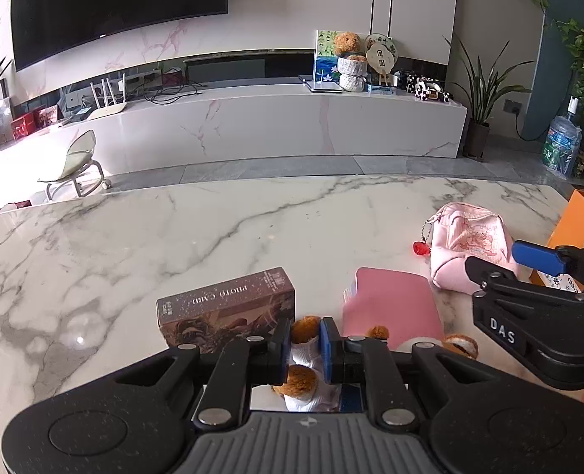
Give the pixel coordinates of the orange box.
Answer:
(578, 218)

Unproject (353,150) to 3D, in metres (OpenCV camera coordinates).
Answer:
(0.299, -0.427, 1.482)

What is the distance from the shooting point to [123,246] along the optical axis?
1.039 ft

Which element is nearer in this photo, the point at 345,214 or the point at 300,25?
the point at 345,214

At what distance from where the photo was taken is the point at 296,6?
1.226 metres

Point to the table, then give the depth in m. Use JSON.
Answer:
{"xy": [138, 243], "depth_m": 0.322}

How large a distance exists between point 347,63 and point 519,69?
1.309 metres

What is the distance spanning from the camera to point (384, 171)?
1.382 meters

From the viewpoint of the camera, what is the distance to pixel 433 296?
242 millimetres

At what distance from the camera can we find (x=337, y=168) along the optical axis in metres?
1.388

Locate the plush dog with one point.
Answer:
[302,364]

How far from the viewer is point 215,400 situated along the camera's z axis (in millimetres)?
64

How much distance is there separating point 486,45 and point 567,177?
108.7 cm

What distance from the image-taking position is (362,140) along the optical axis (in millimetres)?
1451

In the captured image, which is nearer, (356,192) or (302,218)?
(302,218)

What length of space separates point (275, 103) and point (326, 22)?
1.770ft

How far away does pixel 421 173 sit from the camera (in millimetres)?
1381

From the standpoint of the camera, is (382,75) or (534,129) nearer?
(382,75)

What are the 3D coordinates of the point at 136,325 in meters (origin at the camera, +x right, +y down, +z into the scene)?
(-0.134, 0.073, 0.236)

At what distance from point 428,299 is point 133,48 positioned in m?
1.697
